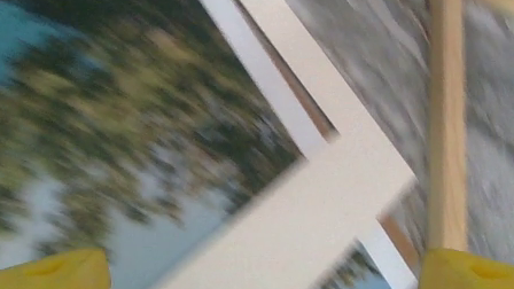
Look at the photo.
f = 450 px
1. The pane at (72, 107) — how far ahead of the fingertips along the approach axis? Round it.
11 centimetres forward.
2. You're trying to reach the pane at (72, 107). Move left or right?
Should be left.
